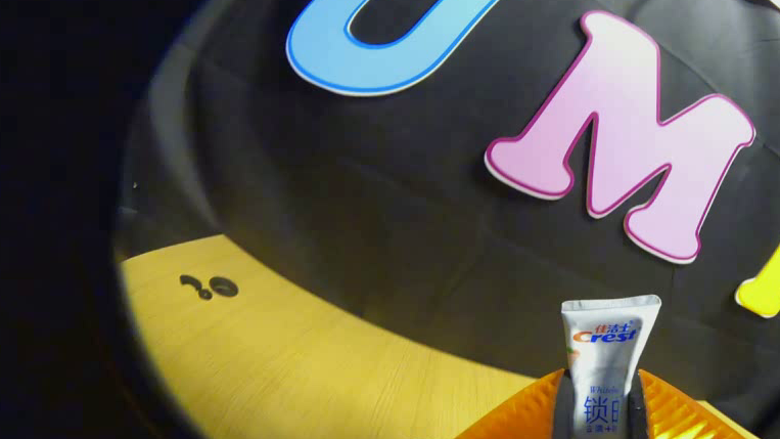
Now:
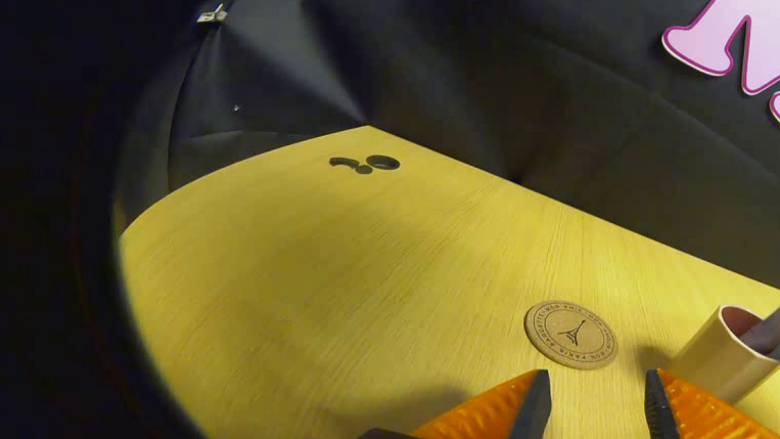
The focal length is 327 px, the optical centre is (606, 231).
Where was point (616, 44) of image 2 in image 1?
[436, 164]
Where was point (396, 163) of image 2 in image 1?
[235, 288]
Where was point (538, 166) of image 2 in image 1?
[373, 302]
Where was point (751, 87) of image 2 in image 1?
[599, 207]
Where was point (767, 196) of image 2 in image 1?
hidden
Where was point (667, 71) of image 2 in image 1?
[493, 197]
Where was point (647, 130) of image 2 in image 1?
[476, 264]
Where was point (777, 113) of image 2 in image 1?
[634, 234]
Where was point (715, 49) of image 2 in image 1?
[550, 164]
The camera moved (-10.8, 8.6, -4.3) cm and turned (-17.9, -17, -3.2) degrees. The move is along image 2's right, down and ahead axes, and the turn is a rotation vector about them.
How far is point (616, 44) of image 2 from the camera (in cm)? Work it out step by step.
Same point in image 1: (436, 164)
Lens distortion: too large to triangulate
Depth by eye ~ 39.5 cm
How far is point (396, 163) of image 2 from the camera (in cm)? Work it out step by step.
Same point in image 1: (235, 288)
Lens distortion: too large to triangulate
Depth by eye ~ 40.5 cm
